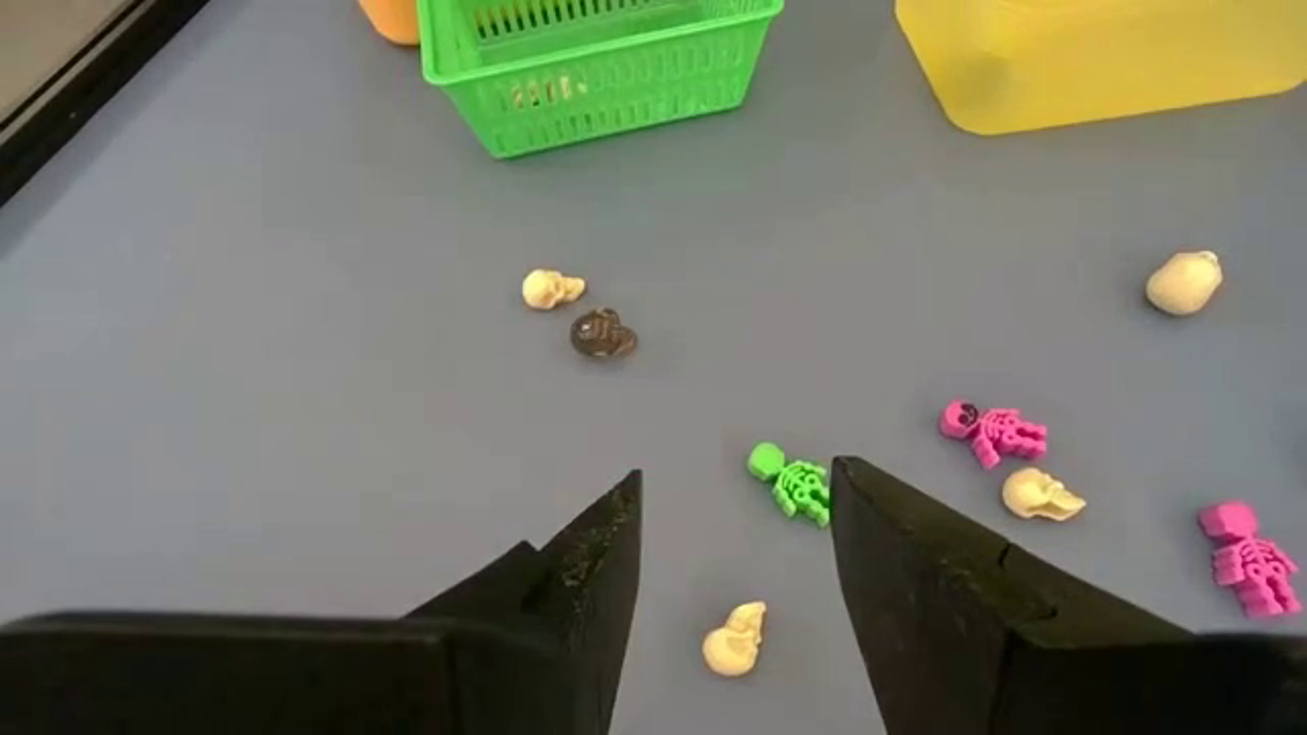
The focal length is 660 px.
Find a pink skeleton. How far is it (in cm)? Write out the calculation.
Pixel: (1001, 431)
Edge pixels: (988, 468), (997, 408)
Span in the image = √((997 − 988)² + (468 − 408)²) = 61 px
Physical span ≈ 2.1 cm
Distance = focal length × physical span / span in the image = 660 × 2.1 / 61 = 22.7 cm
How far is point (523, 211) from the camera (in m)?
0.300
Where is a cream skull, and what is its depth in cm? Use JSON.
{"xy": [1036, 497], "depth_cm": 21.2}
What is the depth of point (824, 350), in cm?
25.6
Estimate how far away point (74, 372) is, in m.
0.275
